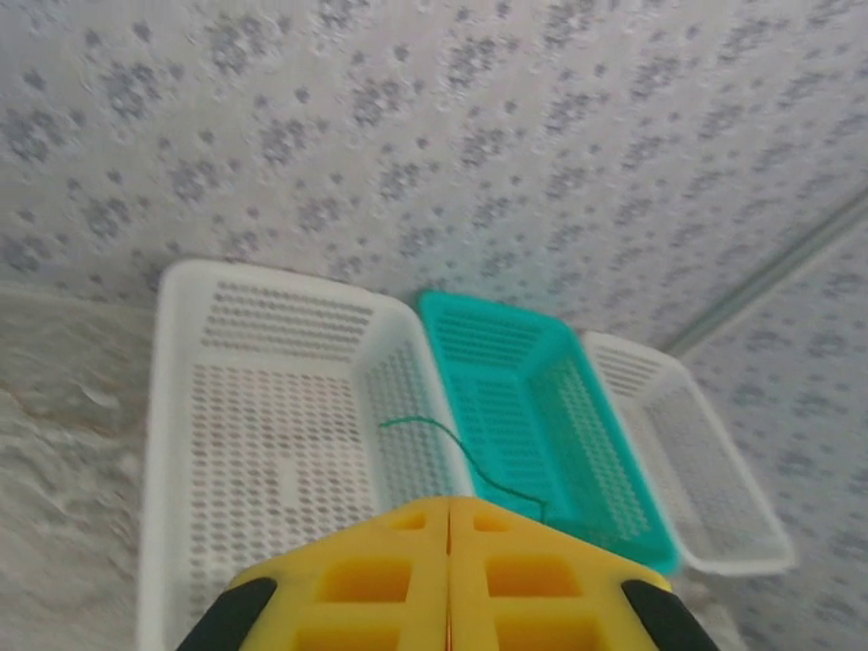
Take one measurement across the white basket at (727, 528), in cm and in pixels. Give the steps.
Physical span: about 35.8 cm
Edge pixels: (619, 338), (750, 574)
Span in pixels = sqrt((750 - 619)^2 + (574 - 338)^2) = 270 px
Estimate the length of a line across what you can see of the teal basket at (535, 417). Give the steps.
Physical span: about 18.8 cm
Edge pixels: (479, 465), (610, 404)
Span in pixels = sqrt((610 - 479)^2 + (465 - 404)^2) = 145 px
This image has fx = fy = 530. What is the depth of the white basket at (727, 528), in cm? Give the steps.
Distance = focal length * physical span / span in pixels = 530 * 35.8 / 270 = 70.3 cm
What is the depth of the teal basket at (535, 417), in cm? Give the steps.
Distance = focal length * physical span / span in pixels = 530 * 18.8 / 145 = 68.7 cm
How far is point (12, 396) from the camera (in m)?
0.432
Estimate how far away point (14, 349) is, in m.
0.456
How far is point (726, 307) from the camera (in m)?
0.847
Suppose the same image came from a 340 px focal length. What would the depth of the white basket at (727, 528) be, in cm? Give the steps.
Distance = focal length * physical span / span in pixels = 340 * 35.8 / 270 = 45.1 cm
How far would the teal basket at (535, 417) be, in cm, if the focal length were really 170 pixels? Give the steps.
Distance = focal length * physical span / span in pixels = 170 * 18.8 / 145 = 22.0 cm
